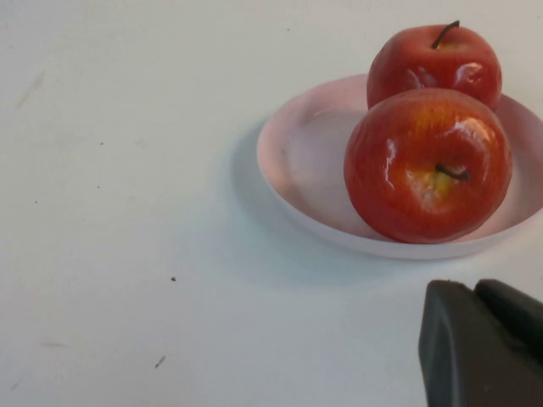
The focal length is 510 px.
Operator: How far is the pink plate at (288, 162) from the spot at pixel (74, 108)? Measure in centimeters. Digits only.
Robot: 19.6
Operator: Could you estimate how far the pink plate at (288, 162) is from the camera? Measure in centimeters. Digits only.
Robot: 34.8
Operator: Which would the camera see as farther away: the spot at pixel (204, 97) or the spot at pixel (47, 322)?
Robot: spot at pixel (204, 97)
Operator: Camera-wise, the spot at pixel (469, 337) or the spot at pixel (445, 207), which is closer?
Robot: spot at pixel (469, 337)
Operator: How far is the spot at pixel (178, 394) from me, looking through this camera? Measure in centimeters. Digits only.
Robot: 23.0
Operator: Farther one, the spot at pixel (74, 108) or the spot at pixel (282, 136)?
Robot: spot at pixel (74, 108)
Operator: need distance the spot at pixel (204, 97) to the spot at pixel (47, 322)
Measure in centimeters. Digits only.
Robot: 23.2
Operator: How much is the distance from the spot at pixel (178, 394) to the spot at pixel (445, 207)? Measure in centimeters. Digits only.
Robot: 15.0
